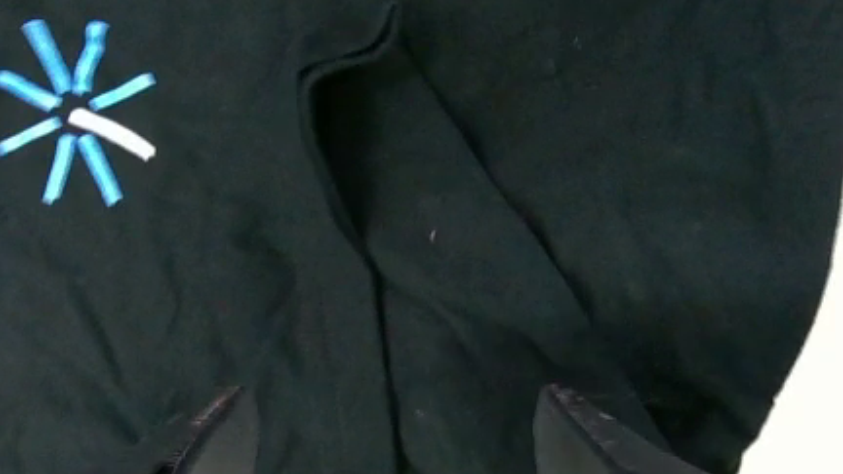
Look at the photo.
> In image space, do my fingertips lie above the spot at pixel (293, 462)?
yes
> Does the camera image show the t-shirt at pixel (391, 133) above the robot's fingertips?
yes
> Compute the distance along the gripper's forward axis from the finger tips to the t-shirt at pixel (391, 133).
roughly 3.2 in
